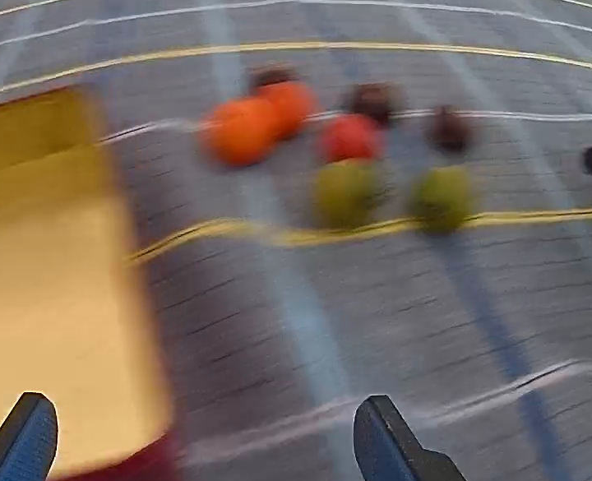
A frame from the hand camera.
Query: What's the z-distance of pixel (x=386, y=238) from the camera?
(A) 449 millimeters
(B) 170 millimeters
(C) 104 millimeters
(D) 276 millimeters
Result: D
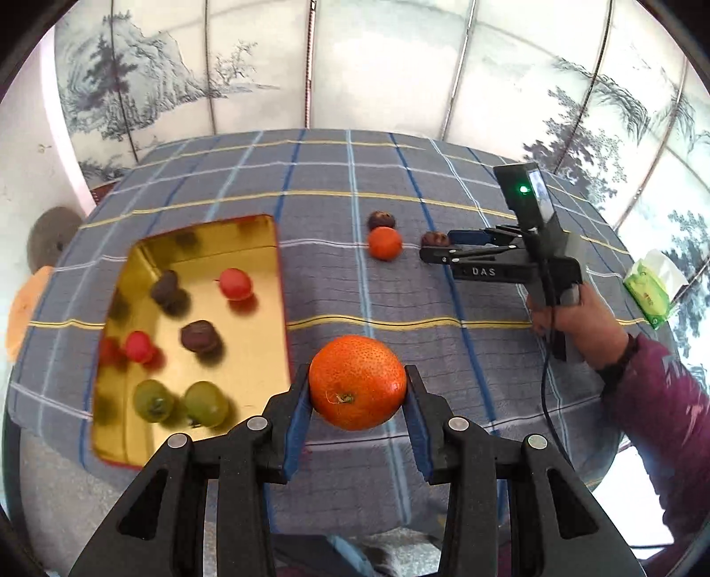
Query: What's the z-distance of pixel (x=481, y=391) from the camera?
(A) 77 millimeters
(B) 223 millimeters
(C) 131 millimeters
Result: B
